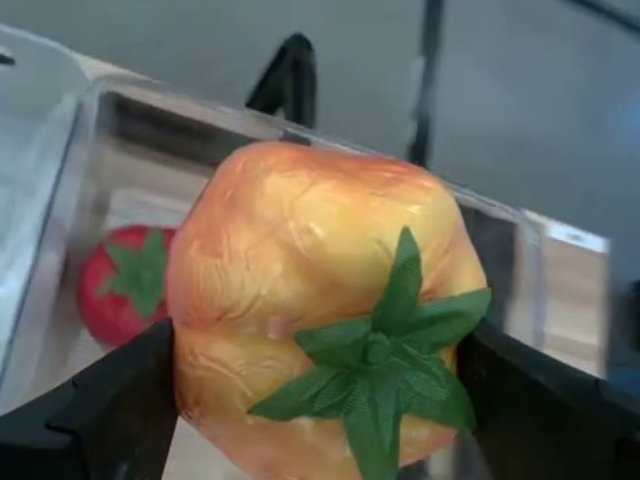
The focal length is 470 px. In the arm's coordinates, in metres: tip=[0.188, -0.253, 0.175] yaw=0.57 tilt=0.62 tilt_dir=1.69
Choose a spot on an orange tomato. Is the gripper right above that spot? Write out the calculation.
Orange tomato: pixel (327, 311)
Spot straight below the gripper: (318, 340)
Offset right in the picture ≈ -0.009 m
Offset up in the picture ≈ 0.005 m
Picture right, in the arm's axes = (cos(yaw), sin(yaw)) = (cos(0.57), sin(0.57)) = (0.842, 0.540)
Picture up, in the arm's axes = (-sin(yaw), cos(yaw)) = (-0.540, 0.842)
Move = offset right · picture right + offset up · picture up = -0.009 · (0.842, 0.540) + 0.005 · (-0.540, 0.842) = (-0.010, -0.001) m
New position = tip + move = (0.188, -0.253) + (-0.010, -0.001) = (0.178, -0.254) m
Distance to move = √((-0.010)² + (-0.001)²) = 0.010 m
Lined up (within 0.02 m)? 0.010 < 0.02, so yes
